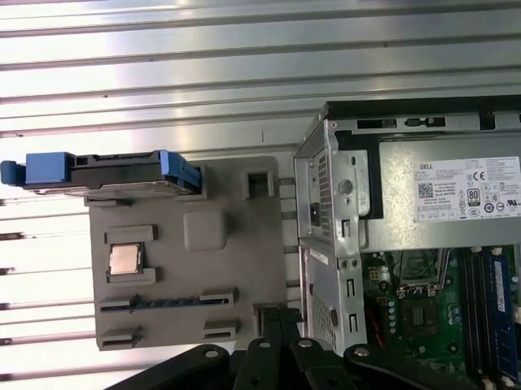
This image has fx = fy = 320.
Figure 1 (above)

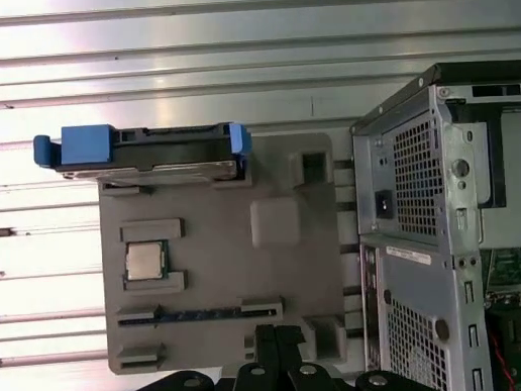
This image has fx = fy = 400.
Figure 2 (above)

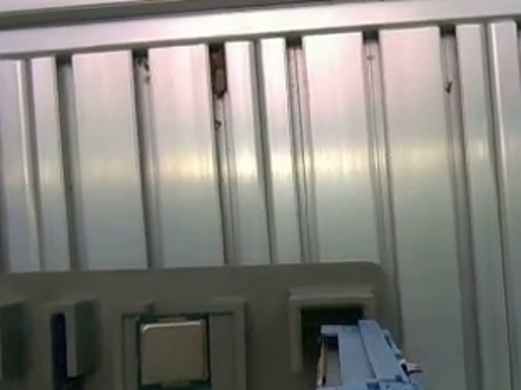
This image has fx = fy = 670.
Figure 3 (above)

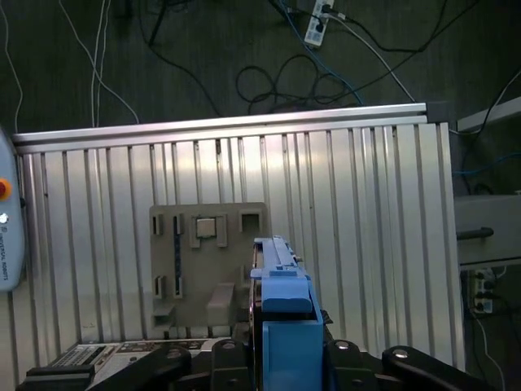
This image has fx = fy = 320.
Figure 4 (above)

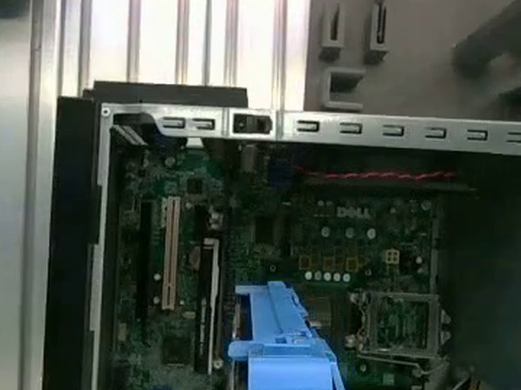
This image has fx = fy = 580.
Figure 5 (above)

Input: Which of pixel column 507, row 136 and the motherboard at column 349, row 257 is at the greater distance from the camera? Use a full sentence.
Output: For pixel column 507, row 136 versus the motherboard at column 349, row 257, the deeper object is the motherboard at column 349, row 257.
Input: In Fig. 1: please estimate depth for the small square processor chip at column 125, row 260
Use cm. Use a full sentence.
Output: The distance between the lens and the small square processor chip at column 125, row 260 is 35.4 cm.
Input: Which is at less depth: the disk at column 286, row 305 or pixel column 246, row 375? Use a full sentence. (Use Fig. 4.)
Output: Looking at the disk at column 286, row 305 and pixel column 246, row 375, what sits nearer the lens is pixel column 246, row 375.
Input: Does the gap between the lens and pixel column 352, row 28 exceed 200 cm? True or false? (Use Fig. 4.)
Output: false
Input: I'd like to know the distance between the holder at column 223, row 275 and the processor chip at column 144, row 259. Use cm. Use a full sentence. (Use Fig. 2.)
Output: The real-world distance between the holder at column 223, row 275 and the processor chip at column 144, row 259 is approximately 7.2 cm.
